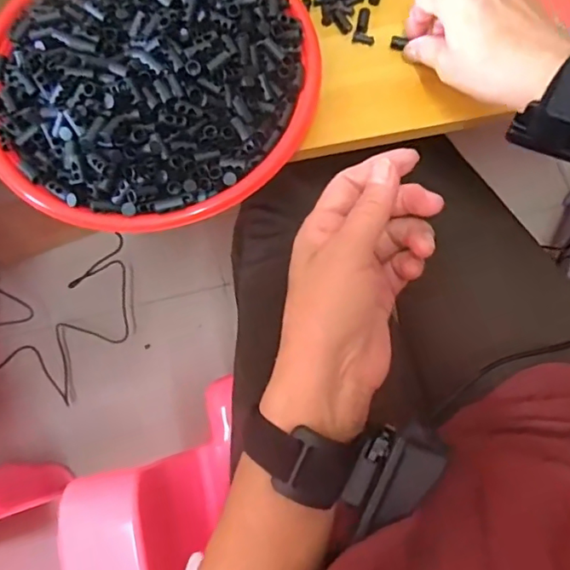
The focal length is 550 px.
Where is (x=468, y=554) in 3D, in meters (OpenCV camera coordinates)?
(0.092, 0.134, 0.277)

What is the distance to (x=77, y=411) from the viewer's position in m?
0.841

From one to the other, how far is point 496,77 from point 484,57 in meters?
0.015

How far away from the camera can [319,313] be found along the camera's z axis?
0.265 meters

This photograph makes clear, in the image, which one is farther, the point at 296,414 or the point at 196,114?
the point at 196,114

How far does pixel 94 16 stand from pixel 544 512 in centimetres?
41.8

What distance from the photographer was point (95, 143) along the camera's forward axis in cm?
35.6

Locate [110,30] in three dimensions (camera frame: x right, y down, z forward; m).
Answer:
(-0.122, -0.178, 0.383)

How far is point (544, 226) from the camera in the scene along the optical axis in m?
0.905

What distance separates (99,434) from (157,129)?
613 millimetres

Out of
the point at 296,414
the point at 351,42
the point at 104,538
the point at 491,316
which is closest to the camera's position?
the point at 296,414

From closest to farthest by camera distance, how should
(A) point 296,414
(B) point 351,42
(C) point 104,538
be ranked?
(A) point 296,414 < (C) point 104,538 < (B) point 351,42

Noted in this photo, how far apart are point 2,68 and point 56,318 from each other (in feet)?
1.749

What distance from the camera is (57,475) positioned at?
0.801 m

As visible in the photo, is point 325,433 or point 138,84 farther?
point 138,84

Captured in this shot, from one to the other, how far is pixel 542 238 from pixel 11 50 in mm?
812

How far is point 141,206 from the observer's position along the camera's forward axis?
35.4 centimetres

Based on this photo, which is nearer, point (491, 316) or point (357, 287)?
point (357, 287)

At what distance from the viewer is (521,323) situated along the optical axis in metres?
0.509

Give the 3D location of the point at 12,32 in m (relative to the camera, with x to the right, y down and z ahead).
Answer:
(-0.195, -0.181, 0.395)

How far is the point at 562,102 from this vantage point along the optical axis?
0.949 ft

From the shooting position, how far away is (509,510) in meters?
0.286

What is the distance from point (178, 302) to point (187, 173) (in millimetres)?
567
